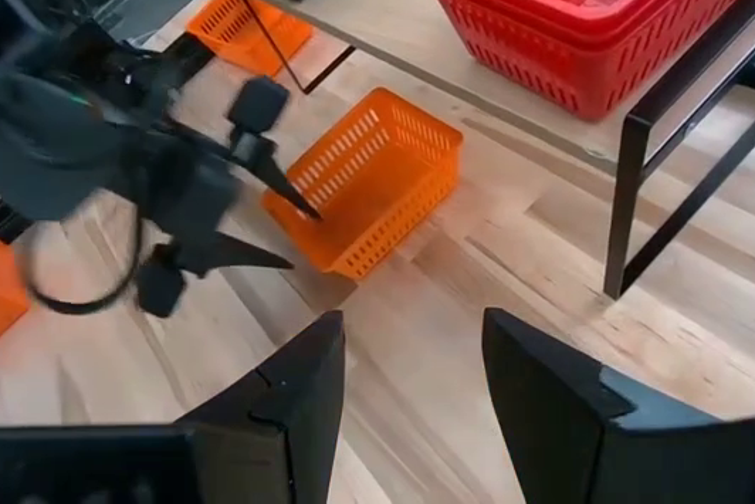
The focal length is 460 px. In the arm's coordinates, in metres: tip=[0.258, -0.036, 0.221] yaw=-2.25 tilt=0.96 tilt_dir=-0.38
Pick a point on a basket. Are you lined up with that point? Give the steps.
Basket: at (373, 175)
Spot straight below the gripper: (530, 454)
Error right in the image: about -0.104 m
Error up in the image: about 0.256 m
Image right, in the arm's axes = (cos(yaw), sin(yaw)) = (cos(-2.25), sin(-2.25)) = (-0.628, -0.778)
Image up, in the arm's axes = (-sin(yaw), cos(yaw)) = (0.778, -0.628)
Move = error right * image right + error up * image up = -0.104 * (-0.628, -0.778) + 0.256 * (0.778, -0.628) = (0.264, -0.080) m
Target = tip + move = (0.258, -0.036) + (0.264, -0.080) = (0.522, -0.116) m
Distance to move = sqrt(0.264^2 + (-0.080)^2) = 0.276 m
Lined up (within 0.02 m)? 0.276 >= 0.02, so no
